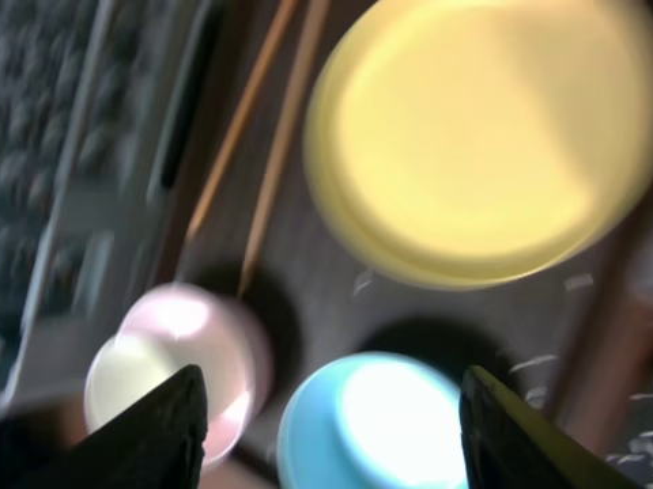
Between point (119,105) and point (593,357), which is further from where the shot was taken?
1. point (119,105)
2. point (593,357)
=> 1
Which has the larger distance to the camera, point (230,72) or point (393,155)?
1. point (230,72)
2. point (393,155)
=> 1
What's the as-the-crow-flies distance from point (19,27) to point (593,357)?
1. 107 cm
2. 55 cm
=> 2
What's the length of the vector from point (393,155) to point (358,420)?
1. 38 cm
2. 17 cm
=> 2
From where this photo was taken, how far away is point (358,420)?
1. 29 cm
2. 15 cm
=> 1
Is the separation between point (19,27) and the camera under 30 cm?
1. No
2. Yes
=> 1
Is point (363,31) less than 44 cm away from where the picture was taken?
1. Yes
2. No
=> 1
